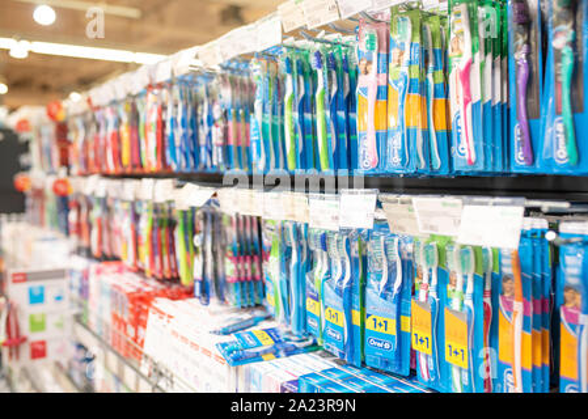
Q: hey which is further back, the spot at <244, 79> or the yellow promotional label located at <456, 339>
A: The spot at <244, 79>
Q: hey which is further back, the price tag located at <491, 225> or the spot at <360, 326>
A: The spot at <360, 326>
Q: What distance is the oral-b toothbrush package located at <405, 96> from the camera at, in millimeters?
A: 1086 millimetres
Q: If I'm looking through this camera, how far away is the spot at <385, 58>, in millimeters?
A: 1134 millimetres
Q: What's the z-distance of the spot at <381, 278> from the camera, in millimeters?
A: 1167 millimetres
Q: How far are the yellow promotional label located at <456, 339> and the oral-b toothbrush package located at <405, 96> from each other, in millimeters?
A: 338 millimetres
